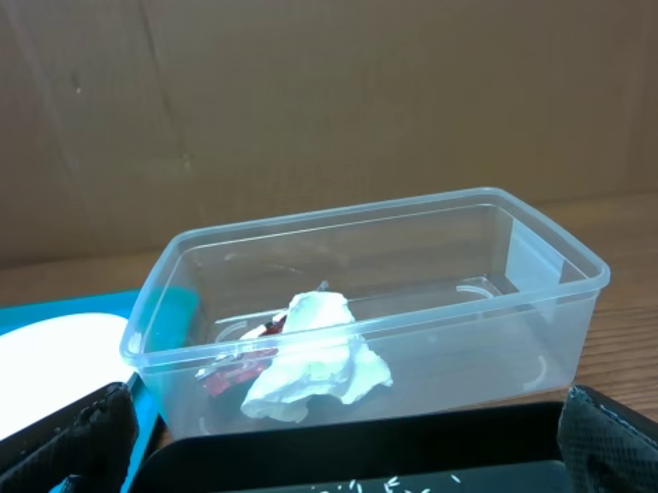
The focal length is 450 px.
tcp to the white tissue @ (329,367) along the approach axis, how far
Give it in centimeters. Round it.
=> 16 centimeters.
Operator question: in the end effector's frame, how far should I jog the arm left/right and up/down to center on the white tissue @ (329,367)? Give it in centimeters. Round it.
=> It's 1 centimeter to the left and 12 centimeters down.
